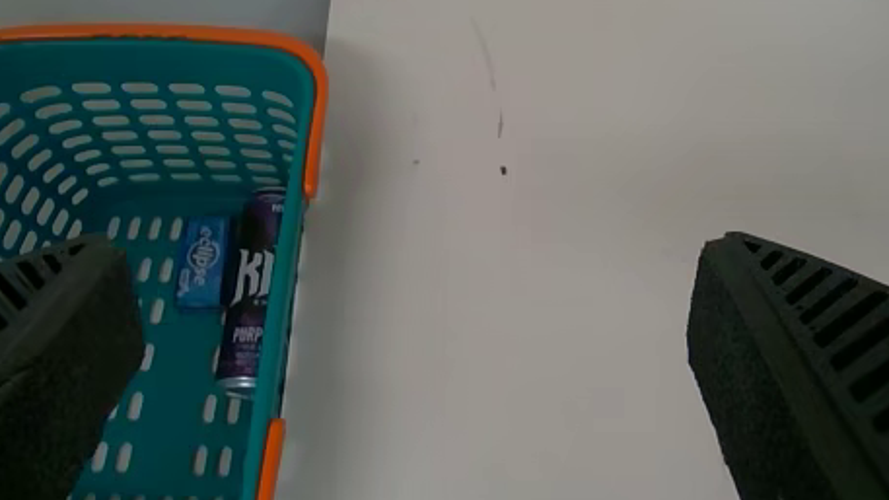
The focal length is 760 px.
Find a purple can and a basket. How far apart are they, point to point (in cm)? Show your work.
Purple can: at (249, 279), depth ~ 55.9 cm
Basket: at (16, 141), depth ~ 53.9 cm
Gap across the image ~ 19.1 cm
Depth gap = 55.9 - 53.9 = 2.0 cm
Distance = sqrt(gap across the image**2 + depth gap**2) = sqrt(19.1**2 + 2.0**2) = 19.2 cm
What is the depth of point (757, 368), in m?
0.09
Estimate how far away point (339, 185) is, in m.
0.50
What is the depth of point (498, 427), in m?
0.43
